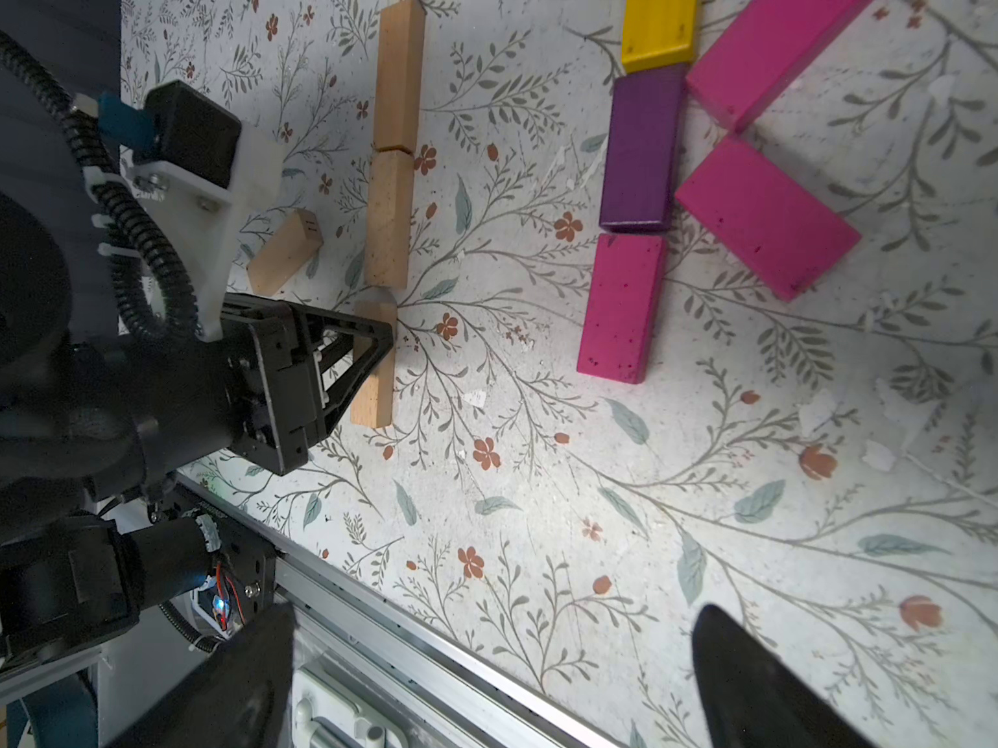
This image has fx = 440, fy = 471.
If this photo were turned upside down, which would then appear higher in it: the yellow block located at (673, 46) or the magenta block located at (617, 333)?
the magenta block
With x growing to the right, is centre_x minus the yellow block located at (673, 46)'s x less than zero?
yes
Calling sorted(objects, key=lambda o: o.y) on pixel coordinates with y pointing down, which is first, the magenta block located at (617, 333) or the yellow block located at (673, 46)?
the yellow block
